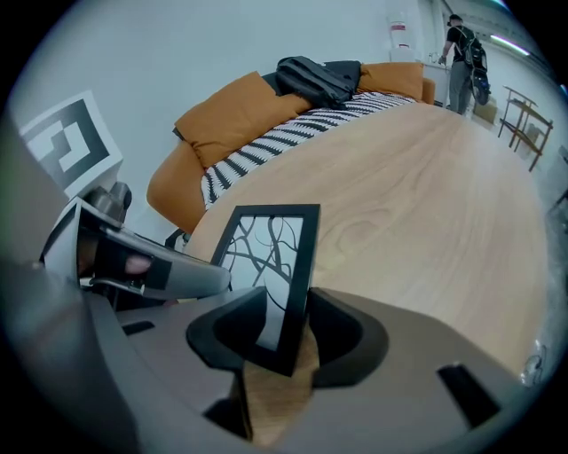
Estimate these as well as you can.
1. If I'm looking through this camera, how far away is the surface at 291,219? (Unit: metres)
Roughly 0.132 m.
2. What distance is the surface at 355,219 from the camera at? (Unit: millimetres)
Roughly 129 mm.
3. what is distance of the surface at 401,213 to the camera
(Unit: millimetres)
Roughly 115 mm.
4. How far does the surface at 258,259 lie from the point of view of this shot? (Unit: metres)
Roughly 0.123 m.
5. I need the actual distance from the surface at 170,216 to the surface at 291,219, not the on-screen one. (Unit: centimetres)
Roughly 32.8 cm.
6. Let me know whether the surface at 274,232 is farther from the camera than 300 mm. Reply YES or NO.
NO.
